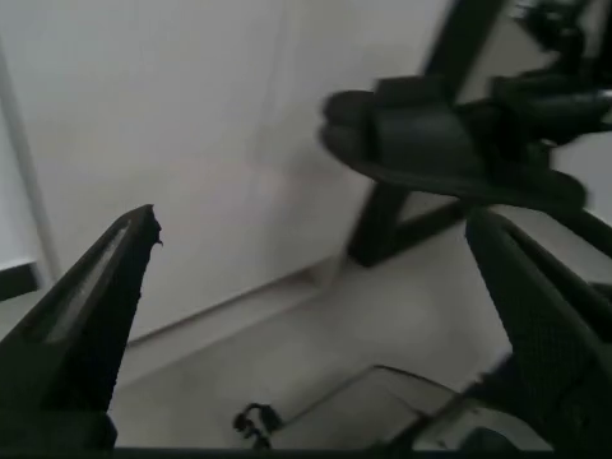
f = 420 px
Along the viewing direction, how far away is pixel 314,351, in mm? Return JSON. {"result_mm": 893}
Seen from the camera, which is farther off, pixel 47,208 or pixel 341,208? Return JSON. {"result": "pixel 341,208"}
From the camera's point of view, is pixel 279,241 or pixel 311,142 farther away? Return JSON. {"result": "pixel 279,241"}
